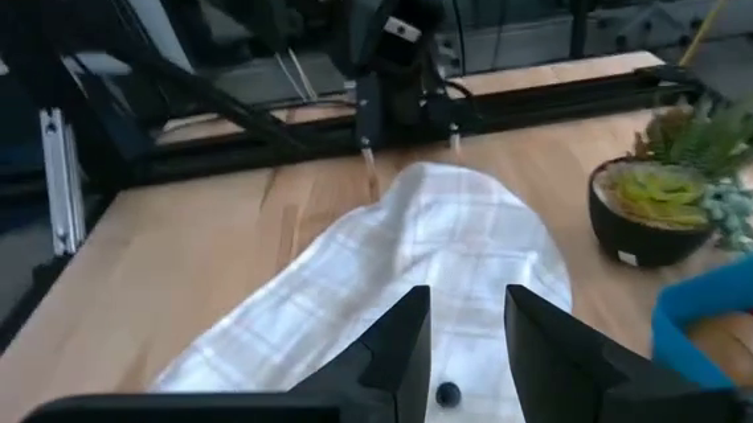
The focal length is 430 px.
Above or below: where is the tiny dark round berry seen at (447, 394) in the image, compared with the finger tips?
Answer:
Below.
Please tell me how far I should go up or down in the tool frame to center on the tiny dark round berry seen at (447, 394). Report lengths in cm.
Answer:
12.4 cm down.
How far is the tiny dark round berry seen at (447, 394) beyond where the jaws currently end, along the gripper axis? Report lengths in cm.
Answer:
10.7 cm.
